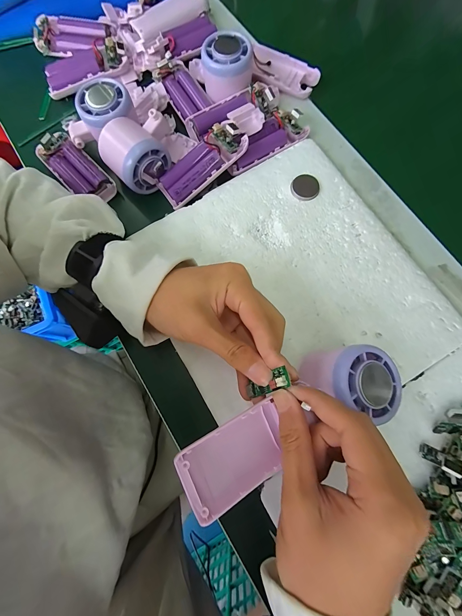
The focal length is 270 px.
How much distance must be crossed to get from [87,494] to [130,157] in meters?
0.30

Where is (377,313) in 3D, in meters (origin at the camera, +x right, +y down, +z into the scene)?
(0.143, 0.005, 0.259)

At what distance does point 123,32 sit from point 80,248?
32.8 cm

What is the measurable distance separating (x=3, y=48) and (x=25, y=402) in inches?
18.89

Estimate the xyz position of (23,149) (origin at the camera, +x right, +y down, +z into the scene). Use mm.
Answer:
(-259, -197, 331)

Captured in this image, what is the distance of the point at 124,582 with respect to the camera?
0.929 feet

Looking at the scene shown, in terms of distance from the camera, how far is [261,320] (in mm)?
189

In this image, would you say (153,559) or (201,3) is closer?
(153,559)

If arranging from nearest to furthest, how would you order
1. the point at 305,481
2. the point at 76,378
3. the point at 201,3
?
1. the point at 305,481
2. the point at 76,378
3. the point at 201,3

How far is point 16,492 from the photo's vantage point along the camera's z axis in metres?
0.19

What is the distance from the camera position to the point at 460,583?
18.9cm

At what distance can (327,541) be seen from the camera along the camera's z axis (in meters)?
0.14

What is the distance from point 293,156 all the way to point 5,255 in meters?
0.30

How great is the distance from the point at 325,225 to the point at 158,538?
418 mm

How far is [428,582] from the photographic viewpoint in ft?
0.64

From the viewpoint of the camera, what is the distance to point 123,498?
0.26m

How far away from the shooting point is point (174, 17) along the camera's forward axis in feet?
1.13

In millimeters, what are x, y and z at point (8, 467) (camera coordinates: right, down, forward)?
(-147, 105, 175)

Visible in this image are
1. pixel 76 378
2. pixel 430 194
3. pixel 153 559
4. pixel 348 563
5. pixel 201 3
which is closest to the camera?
pixel 348 563

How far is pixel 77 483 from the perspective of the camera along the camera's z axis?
21.1cm

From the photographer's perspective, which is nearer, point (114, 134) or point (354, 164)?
point (114, 134)

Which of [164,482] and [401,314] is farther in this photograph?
[164,482]

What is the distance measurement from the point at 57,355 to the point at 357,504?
268mm
